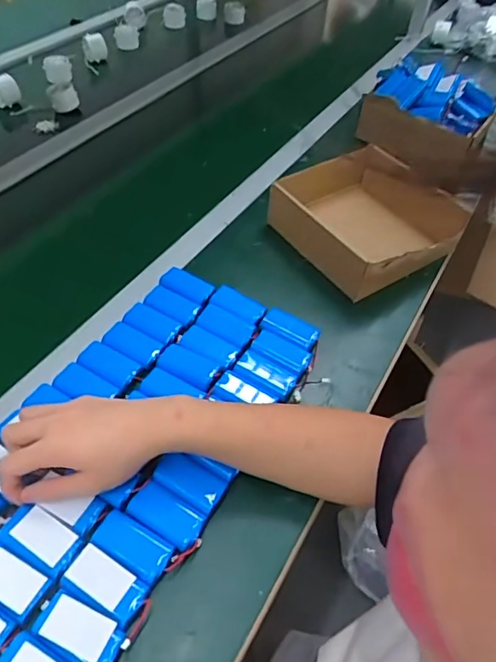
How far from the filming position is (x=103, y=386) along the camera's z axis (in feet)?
1.771

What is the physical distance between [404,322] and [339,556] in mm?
508

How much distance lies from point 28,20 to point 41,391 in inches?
56.42

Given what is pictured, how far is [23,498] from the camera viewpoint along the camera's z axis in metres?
0.449

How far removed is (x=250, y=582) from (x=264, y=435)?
0.410ft

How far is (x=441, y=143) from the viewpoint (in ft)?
2.726

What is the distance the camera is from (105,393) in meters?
0.538

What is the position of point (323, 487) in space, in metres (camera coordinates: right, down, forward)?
(0.071, 0.146, 0.480)

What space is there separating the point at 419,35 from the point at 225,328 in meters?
1.103

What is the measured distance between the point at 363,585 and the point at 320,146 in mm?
787

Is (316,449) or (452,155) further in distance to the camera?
(452,155)

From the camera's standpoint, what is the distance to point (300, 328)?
0.613 metres

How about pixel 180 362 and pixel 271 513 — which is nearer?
pixel 271 513

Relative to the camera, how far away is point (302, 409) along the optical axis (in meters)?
0.488

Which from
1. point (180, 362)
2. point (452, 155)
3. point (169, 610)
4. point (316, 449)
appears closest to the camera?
point (169, 610)

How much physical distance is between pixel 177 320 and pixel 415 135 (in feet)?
1.642

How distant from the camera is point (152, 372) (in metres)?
0.554

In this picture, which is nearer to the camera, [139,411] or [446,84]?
[139,411]

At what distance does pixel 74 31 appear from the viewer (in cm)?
114.7

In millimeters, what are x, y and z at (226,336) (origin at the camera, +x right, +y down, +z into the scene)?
(-25, 6, 597)

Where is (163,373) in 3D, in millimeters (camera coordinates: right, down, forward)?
(-92, 46, 553)

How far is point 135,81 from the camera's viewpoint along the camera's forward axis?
1185 mm

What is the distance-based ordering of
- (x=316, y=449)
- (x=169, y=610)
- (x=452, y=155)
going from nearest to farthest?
(x=169, y=610), (x=316, y=449), (x=452, y=155)
